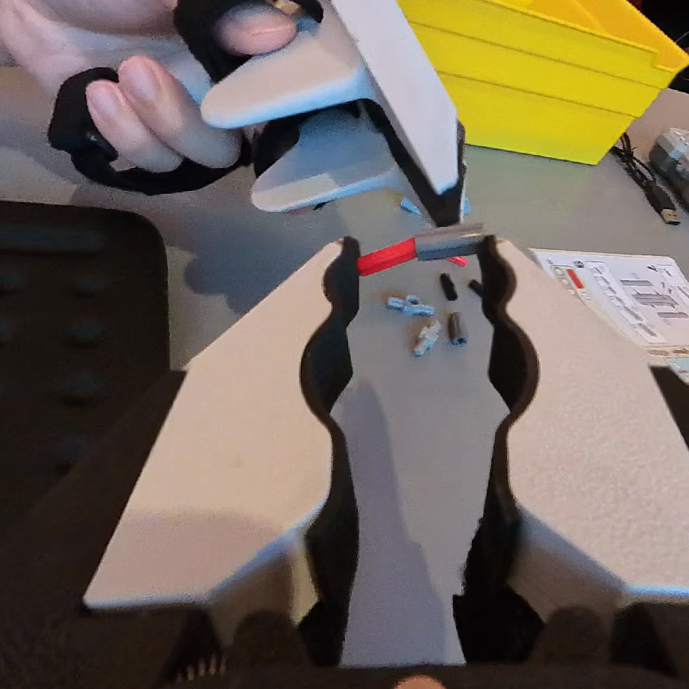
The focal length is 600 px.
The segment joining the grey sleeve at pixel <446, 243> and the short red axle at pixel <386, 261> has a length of 1.5 cm.
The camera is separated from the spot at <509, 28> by 33.3 cm.
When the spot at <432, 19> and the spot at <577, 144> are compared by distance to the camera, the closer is the spot at <432, 19>.
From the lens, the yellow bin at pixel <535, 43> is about 34.4 cm away.
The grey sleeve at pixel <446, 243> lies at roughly 13.6 cm from the camera.
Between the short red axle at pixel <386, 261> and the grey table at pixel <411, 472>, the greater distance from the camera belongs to the grey table.
